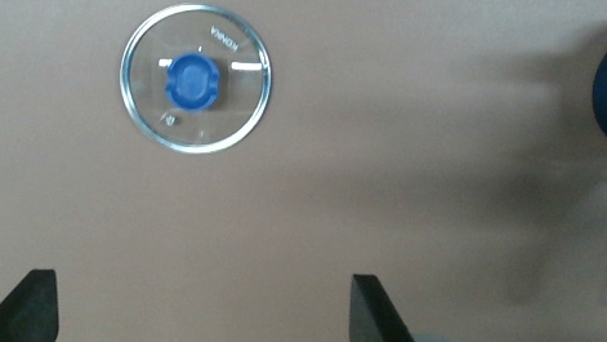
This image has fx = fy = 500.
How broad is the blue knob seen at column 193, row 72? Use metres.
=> 0.053
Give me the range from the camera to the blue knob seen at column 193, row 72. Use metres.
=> 0.525
